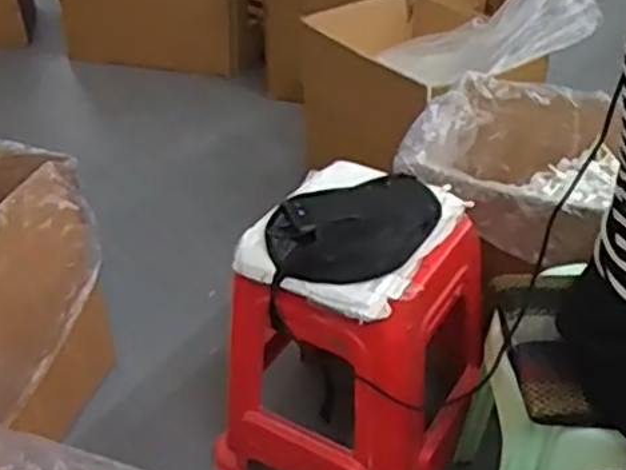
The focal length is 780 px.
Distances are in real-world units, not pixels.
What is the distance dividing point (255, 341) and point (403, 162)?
1.252 ft

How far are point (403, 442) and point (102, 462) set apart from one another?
42.8cm

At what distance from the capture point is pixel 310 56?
201.4 centimetres

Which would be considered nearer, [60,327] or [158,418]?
[60,327]

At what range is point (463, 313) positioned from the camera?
1.232 metres

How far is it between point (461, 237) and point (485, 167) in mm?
494

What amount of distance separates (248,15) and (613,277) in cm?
204.4

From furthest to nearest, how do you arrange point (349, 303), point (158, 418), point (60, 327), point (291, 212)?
point (158, 418) > point (60, 327) > point (291, 212) > point (349, 303)

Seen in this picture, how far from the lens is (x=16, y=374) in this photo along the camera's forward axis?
47.52 inches

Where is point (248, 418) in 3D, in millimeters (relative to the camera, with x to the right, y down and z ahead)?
(-99, 288, 1236)

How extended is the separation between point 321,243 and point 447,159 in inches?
16.35

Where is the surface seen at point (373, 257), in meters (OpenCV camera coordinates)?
(0.080, 0.029, 1.023)

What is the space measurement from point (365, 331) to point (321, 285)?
3.35 inches

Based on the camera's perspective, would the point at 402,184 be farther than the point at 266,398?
No

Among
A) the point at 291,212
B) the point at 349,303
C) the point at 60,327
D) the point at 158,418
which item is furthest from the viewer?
the point at 158,418

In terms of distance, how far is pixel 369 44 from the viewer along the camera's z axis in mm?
1953

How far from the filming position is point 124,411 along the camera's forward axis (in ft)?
4.989

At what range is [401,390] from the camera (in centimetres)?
106.8

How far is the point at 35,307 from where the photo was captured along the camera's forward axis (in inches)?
49.86

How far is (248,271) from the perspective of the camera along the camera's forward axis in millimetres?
1091

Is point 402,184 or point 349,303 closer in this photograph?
point 349,303

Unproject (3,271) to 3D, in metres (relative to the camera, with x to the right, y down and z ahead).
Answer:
(-0.464, 0.055, 1.202)

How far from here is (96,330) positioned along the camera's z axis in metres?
1.422
